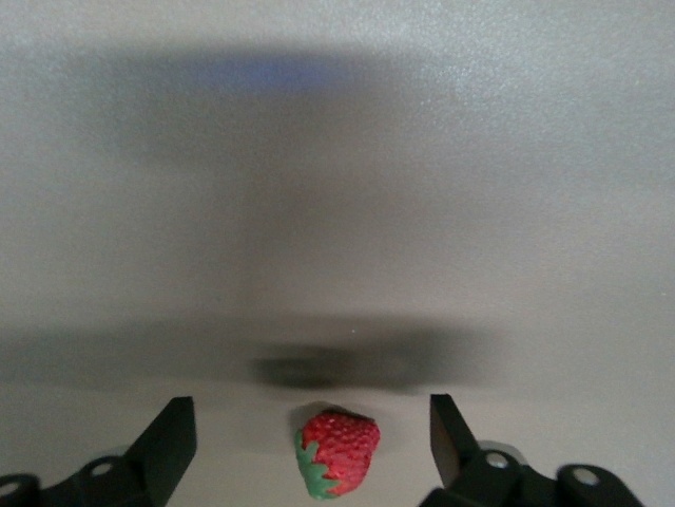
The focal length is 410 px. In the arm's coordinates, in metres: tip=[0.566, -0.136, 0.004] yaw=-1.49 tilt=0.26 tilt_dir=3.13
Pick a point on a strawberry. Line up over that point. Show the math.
Strawberry: pixel (335, 444)
Spot straight below the gripper: (314, 389)
Error right in the image ≈ 0.009 m
Error up in the image ≈ -0.008 m
Image right, in the arm's axes = (cos(yaw), sin(yaw)) = (cos(-1.49), sin(-1.49)) = (0.081, -0.997)
Image up, in the arm's axes = (-sin(yaw), cos(yaw)) = (0.997, 0.081)
Move = error right × image right + error up × image up = 0.009 × (0.081, -0.997) + (-0.008) × (0.997, 0.081) = (-0.007, -0.010) m
Goal = tip + move = (0.566, -0.136) + (-0.007, -0.010) = (0.559, -0.146) m
Distance to move = √((-0.007)² + (-0.010)²) = 0.012 m
Lined up before the move (within 0.02 m)? 0.012 < 0.02, so yes
